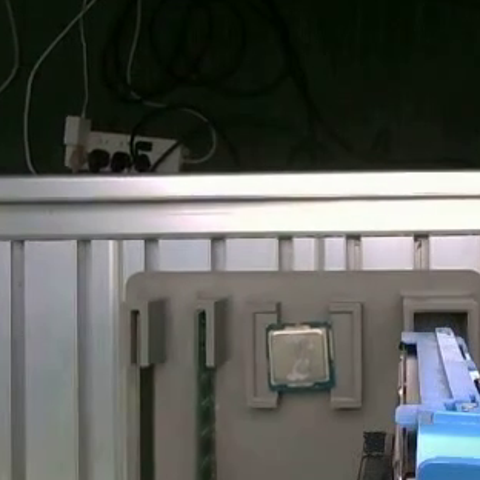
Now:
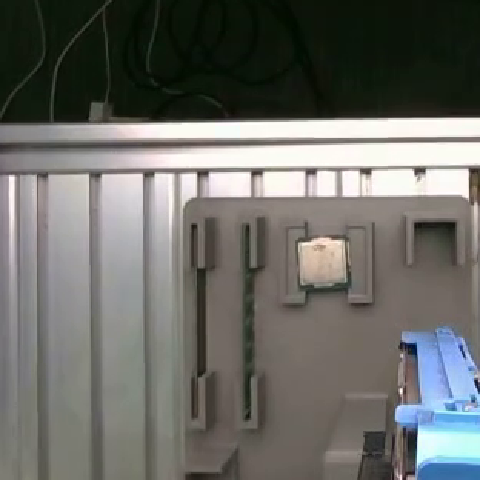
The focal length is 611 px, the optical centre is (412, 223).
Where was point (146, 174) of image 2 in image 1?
[81, 241]
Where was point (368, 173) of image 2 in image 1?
[357, 239]
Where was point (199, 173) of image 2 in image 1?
[146, 239]
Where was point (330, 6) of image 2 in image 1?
[323, 13]
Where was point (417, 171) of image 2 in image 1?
[418, 237]
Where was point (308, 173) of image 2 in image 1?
[282, 240]
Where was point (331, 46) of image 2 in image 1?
[325, 56]
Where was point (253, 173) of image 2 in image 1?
[213, 239]
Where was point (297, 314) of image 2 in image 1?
[268, 420]
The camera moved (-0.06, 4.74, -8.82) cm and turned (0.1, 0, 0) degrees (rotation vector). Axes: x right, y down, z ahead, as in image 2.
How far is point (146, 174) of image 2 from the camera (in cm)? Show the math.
In image 1: (81, 241)
Lens distortion: small
Corrected for the turn = (81, 241) rotated by (-0.1, 0, 0) degrees = (81, 242)
Disparity in y = 242 − 174 = 68 px
Pixels from centre = 242 − 223 = 19 px
Depth = (focal length × move down − pixels from centre × move ahead) / disparity = (611 × 4.74 − 19 × (-8.82)) / 68 = (2896.14 − (-167.58)) / 68 = 3063.72 / 68 = 45.1 cm
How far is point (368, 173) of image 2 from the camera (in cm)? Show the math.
In image 1: (357, 239)
Lens distortion: small
Corrected for the turn = (357, 239) rotated by (-0.1, 0, 0) degrees = (357, 240)
Disparity in y = 240 − 173 = 67 px
Pixels from centre = 240 − 223 = 17 px
Depth = (focal length × move down − pixels from centre × move ahead) / disparity = (611 × 4.74 − 17 × (-8.82)) / 67 = (2896.14 − (-149.94)) / 67 = 3046.08 / 67 = 45.5 cm
